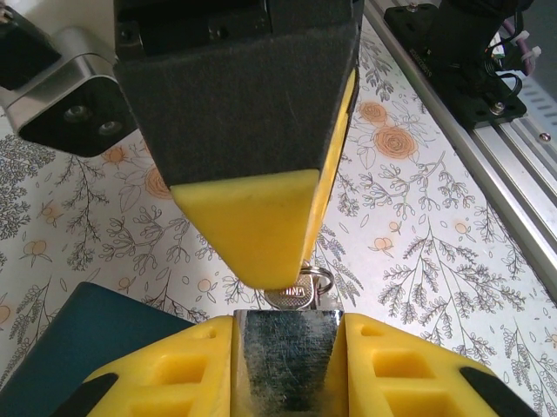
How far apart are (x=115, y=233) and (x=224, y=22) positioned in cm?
22.1

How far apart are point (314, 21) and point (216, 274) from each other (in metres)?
0.199

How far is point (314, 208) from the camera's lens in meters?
0.082

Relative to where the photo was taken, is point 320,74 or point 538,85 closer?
point 320,74

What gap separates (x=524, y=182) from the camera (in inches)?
11.68

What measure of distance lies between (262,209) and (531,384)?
0.785 ft

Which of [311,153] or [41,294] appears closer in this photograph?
[311,153]

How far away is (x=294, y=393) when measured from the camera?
0.257 ft

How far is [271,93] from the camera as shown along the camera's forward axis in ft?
0.220

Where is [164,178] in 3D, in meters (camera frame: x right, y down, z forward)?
(-0.026, -0.007, 0.076)

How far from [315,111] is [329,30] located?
0.015m

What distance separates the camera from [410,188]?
0.939 feet

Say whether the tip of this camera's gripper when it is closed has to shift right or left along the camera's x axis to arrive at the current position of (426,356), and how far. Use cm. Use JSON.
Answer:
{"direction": "right", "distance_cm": 2.7}

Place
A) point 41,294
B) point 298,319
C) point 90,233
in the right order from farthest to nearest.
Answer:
point 90,233 → point 41,294 → point 298,319

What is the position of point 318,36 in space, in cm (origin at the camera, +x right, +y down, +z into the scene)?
(0.7, -3.3, 6.4)

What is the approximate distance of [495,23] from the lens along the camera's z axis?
0.314 meters

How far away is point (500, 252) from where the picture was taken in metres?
0.259

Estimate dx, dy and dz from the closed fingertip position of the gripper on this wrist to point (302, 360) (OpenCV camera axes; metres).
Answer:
(0.003, 0.002, -0.013)

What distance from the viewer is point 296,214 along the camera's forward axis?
0.077 meters

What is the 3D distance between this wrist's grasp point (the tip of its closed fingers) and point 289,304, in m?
0.008

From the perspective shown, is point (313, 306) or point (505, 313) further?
point (505, 313)

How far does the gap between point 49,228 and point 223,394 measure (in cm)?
24.8

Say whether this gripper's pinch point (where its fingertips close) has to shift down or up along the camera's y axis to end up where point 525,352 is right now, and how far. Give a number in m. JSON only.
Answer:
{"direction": "down", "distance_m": 0.061}

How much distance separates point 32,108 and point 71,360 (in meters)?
0.084

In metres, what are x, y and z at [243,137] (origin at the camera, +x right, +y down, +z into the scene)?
(-0.008, -0.015, 0.071)

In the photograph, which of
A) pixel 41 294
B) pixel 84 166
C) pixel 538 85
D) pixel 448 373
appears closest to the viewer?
pixel 448 373

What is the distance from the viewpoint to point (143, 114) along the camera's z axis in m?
0.071
